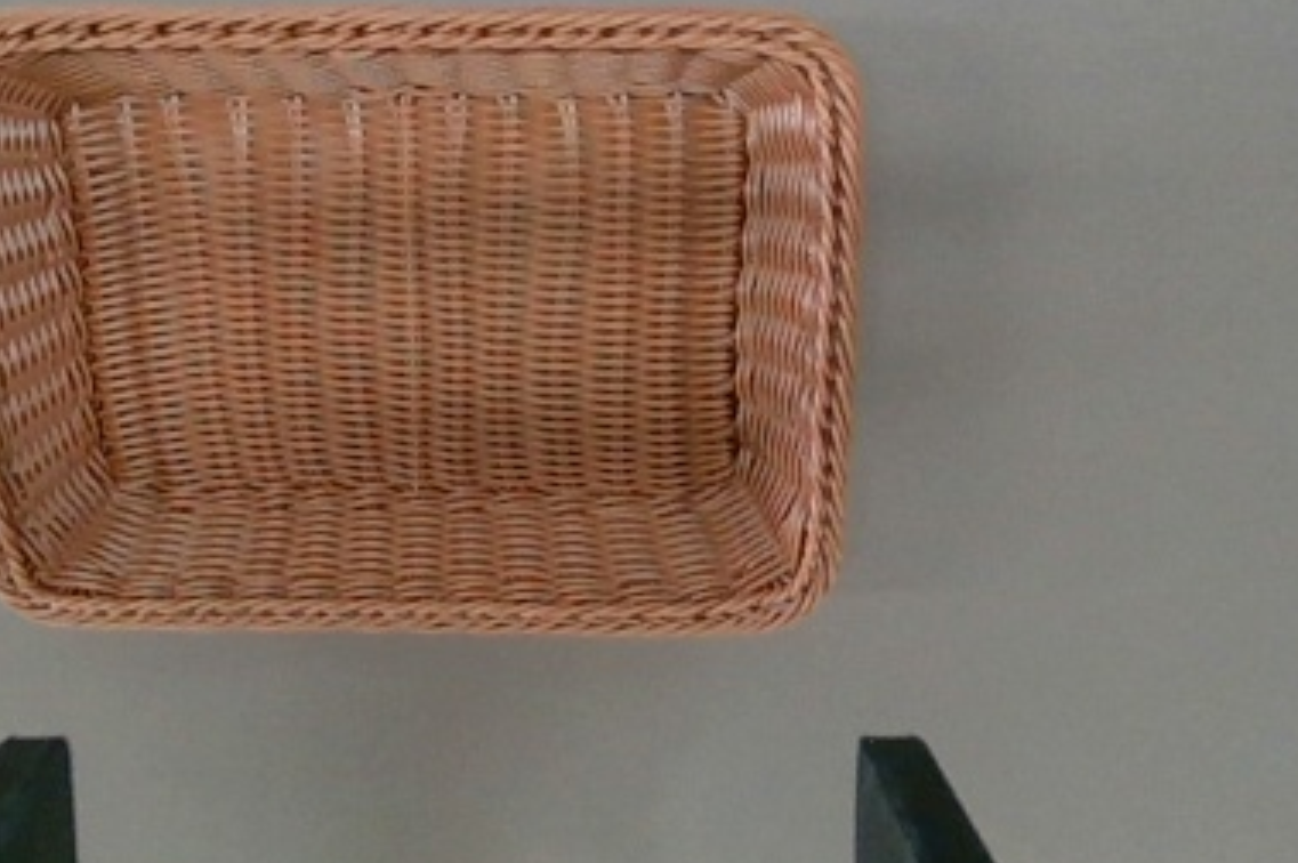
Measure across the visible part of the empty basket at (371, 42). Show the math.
True size ≈ 23.7 cm
Edge pixels: (385, 11), (385, 628)
Size in pixels = 628 − 11 = 617 px
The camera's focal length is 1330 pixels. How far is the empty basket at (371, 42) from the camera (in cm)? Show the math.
Depth = focal length × true size ÷ size in pixels = 1330 × 23.7 ÷ 617 = 51.1 cm
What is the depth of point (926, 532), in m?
0.58
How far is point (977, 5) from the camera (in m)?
0.52
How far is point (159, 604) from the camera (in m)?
0.52
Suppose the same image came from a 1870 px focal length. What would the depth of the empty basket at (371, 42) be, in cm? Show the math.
Depth = focal length × true size ÷ size in pixels = 1870 × 23.7 ÷ 617 = 71.8 cm
